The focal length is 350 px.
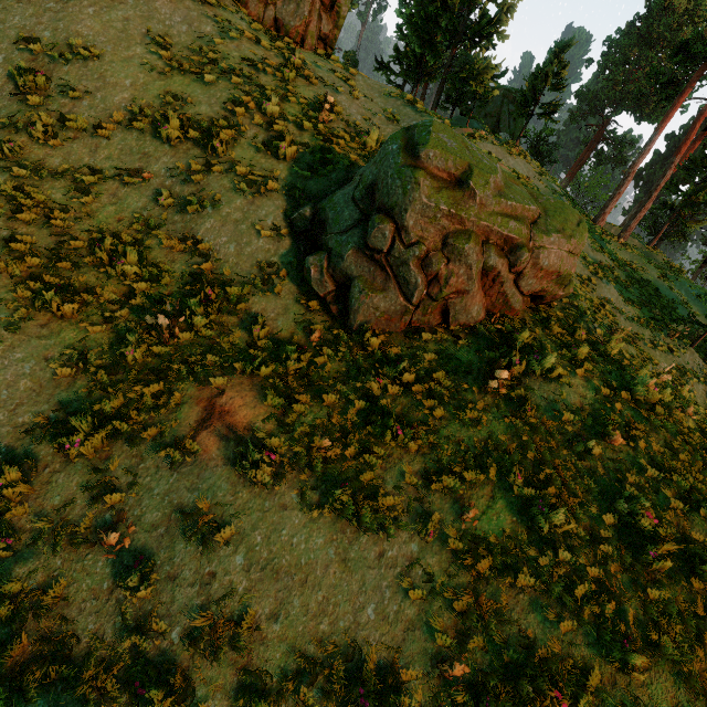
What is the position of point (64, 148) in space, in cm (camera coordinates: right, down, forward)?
(-629, -446, 770)

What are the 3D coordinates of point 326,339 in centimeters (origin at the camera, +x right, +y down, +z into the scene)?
(-57, -29, 739)

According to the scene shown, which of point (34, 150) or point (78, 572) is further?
point (34, 150)

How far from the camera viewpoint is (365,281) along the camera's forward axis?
22.9 feet

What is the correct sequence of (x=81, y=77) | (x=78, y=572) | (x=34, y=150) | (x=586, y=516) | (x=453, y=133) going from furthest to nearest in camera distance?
(x=81, y=77) → (x=34, y=150) → (x=453, y=133) → (x=586, y=516) → (x=78, y=572)

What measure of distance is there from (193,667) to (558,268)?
30.4ft

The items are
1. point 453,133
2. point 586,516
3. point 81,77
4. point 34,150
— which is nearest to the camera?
point 586,516

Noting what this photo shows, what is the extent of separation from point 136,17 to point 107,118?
3351 millimetres

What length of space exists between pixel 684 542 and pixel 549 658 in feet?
9.88

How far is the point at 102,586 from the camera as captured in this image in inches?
191

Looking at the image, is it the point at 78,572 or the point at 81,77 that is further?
the point at 81,77

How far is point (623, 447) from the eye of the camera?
6.65m

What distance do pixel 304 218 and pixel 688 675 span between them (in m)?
9.99

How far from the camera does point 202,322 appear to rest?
6648 mm

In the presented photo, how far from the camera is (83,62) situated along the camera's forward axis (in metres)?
8.31

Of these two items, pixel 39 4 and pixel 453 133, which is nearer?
pixel 453 133

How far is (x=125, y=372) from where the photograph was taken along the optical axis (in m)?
6.18

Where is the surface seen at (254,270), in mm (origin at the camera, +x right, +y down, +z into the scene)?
(-2152, -1816, 7695)

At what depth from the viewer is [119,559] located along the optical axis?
5.01 metres

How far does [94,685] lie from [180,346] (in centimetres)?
479

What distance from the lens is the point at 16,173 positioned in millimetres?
7047

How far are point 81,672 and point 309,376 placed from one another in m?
5.01

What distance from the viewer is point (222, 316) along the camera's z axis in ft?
23.4
